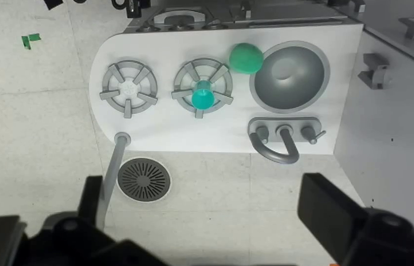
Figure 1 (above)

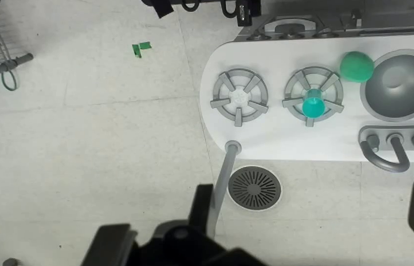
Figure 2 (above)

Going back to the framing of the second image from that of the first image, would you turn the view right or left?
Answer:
Left.
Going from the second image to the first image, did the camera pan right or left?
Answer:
Right.
